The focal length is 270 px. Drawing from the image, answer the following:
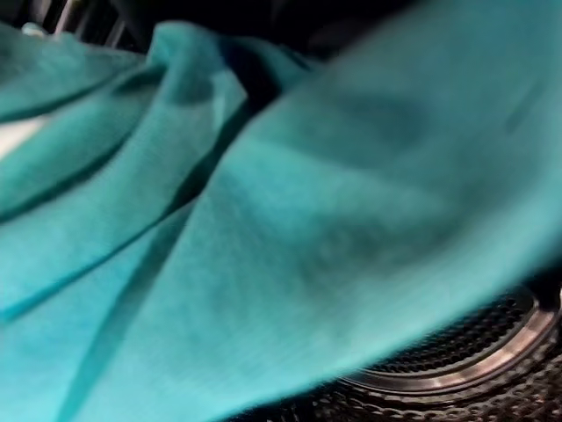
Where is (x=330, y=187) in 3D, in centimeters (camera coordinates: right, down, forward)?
(1.0, -0.9, 6.1)

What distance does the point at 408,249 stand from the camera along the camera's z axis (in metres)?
0.062

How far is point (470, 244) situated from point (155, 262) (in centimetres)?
7.0

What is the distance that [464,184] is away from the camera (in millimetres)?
63

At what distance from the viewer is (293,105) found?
6.4cm

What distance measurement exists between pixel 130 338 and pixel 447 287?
0.224 feet

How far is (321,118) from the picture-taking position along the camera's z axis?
64mm

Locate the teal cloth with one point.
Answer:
[308, 246]

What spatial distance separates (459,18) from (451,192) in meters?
0.045

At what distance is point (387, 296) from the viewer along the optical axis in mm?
60

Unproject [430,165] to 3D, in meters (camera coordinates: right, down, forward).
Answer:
(0.033, -0.014, 0.064)

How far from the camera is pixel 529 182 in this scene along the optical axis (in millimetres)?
63

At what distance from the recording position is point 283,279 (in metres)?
0.061

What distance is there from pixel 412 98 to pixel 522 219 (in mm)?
38

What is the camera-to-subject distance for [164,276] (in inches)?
2.38
